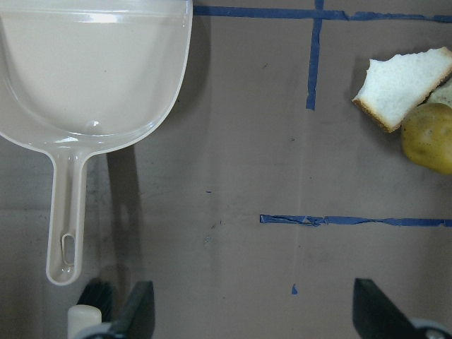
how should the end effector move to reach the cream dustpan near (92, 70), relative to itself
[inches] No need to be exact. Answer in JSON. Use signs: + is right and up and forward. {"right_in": -7, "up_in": 6, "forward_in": 9}
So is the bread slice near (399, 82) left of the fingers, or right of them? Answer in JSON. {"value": "right"}
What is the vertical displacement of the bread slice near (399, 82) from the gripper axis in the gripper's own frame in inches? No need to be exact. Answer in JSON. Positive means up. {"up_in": 5}
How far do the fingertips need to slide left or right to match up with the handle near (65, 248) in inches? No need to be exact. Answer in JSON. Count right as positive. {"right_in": -7}
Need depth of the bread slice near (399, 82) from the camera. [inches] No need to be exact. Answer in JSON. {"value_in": 14}
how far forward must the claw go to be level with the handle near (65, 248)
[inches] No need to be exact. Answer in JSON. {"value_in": 6}
